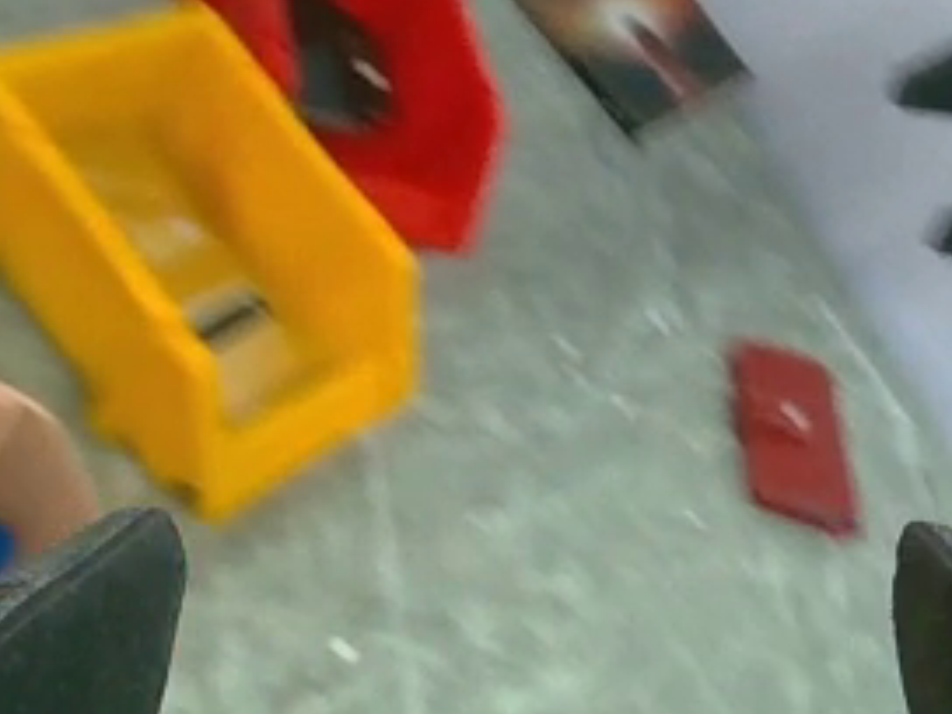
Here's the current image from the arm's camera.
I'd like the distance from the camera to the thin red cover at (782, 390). around 77.4 centimetres
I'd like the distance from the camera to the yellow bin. around 57.5 centimetres
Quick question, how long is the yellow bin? around 18.9 centimetres
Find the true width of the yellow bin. around 12.8 centimetres
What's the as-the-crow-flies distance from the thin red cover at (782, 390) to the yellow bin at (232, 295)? around 33.4 centimetres
